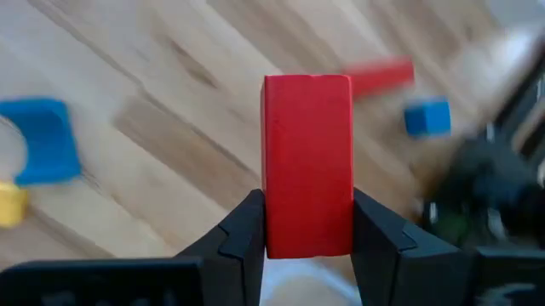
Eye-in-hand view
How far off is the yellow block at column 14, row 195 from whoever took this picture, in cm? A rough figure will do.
The camera is 21cm from the yellow block at column 14, row 195.
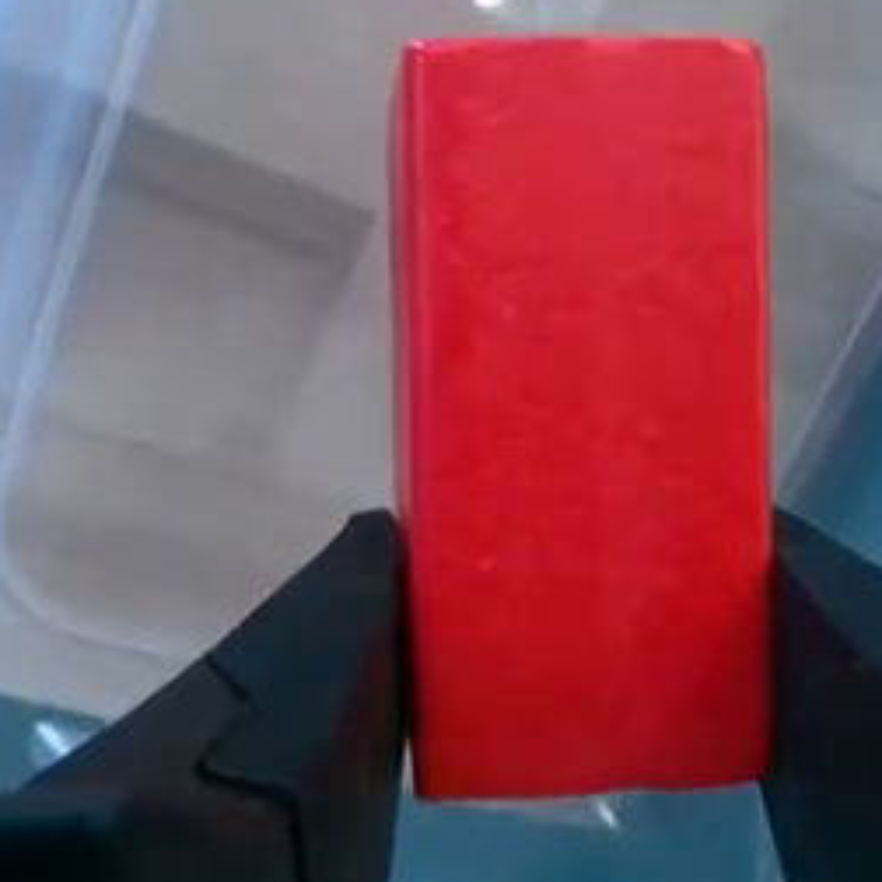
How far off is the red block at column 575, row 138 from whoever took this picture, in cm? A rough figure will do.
The camera is 9cm from the red block at column 575, row 138.
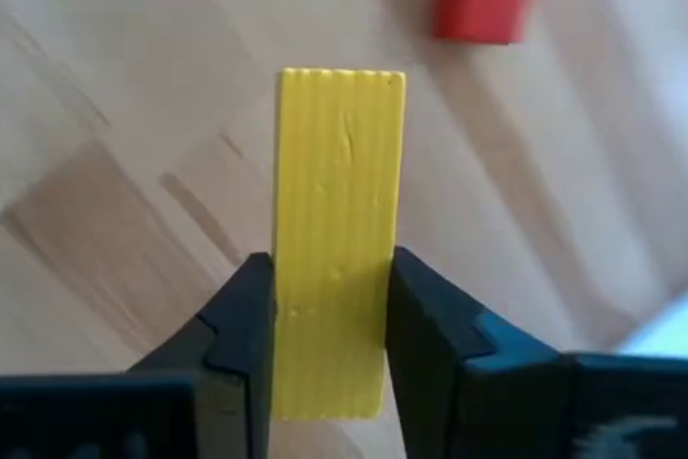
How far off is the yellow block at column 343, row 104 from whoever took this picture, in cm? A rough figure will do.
The camera is 9cm from the yellow block at column 343, row 104.
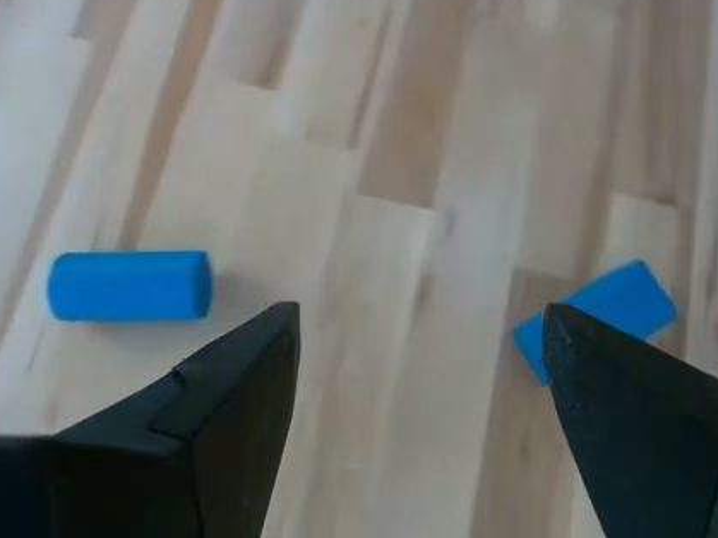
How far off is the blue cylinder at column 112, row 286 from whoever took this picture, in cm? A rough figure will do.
The camera is 23cm from the blue cylinder at column 112, row 286.
